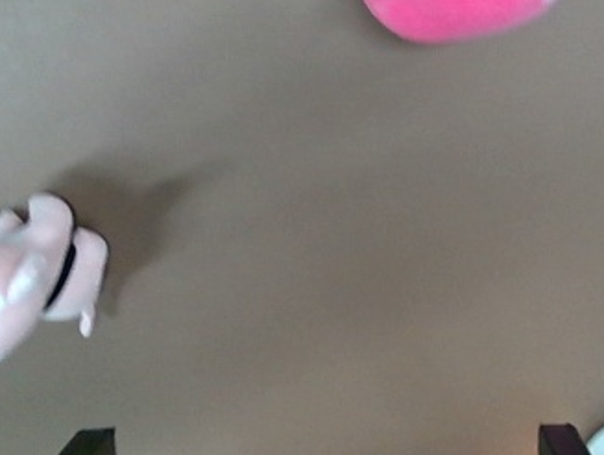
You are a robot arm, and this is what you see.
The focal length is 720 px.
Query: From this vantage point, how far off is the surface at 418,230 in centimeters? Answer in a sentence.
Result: From the viewpoint of this photo, the surface at 418,230 is 67.9 centimetres away.
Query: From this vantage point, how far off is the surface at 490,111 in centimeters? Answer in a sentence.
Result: From the viewpoint of this photo, the surface at 490,111 is 61.3 centimetres away.
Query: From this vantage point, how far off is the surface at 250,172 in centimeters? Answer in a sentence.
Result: From the viewpoint of this photo, the surface at 250,172 is 68.1 centimetres away.
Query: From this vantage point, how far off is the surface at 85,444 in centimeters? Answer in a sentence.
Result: From the viewpoint of this photo, the surface at 85,444 is 14.9 centimetres away.
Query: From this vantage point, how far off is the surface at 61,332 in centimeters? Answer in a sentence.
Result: From the viewpoint of this photo, the surface at 61,332 is 80.6 centimetres away.
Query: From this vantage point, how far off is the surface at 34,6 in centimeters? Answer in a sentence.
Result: From the viewpoint of this photo, the surface at 34,6 is 64.0 centimetres away.
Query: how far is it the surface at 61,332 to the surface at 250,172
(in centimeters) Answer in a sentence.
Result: The direct distance between the surface at 61,332 and the surface at 250,172 works out to 29.3 centimetres.
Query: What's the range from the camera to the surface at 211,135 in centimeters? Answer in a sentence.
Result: The surface at 211,135 lies at roughly 66.9 centimetres from the camera.
